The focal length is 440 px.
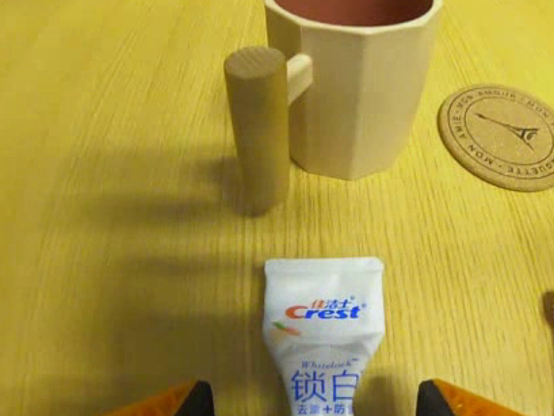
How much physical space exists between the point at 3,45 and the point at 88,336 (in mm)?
360

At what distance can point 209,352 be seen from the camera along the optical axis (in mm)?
191

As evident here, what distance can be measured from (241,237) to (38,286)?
0.121m

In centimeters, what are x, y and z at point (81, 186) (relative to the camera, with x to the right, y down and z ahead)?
(-12.1, -1.5, 25.0)

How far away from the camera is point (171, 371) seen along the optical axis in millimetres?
187

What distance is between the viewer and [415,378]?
0.573 feet

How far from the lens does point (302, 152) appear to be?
228mm

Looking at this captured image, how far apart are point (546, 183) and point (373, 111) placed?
0.422 ft

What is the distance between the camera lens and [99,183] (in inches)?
9.86

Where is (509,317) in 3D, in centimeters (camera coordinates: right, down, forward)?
(11.4, 6.3, 18.6)

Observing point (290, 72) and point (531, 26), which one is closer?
point (290, 72)

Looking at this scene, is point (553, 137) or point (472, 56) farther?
point (472, 56)

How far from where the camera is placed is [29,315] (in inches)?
8.09

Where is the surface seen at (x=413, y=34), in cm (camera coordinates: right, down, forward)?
(5.4, -8.0, 15.6)

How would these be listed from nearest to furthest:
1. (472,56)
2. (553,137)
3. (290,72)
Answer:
(290,72) → (553,137) → (472,56)

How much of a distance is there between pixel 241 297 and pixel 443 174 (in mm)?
137

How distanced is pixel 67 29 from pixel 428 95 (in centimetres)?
33.9

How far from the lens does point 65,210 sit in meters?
0.241

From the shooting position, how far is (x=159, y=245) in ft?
0.736

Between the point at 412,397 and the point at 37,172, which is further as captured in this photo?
the point at 37,172

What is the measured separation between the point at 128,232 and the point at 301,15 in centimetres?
15.9

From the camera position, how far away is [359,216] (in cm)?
22.4

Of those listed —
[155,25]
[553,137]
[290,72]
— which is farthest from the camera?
[155,25]
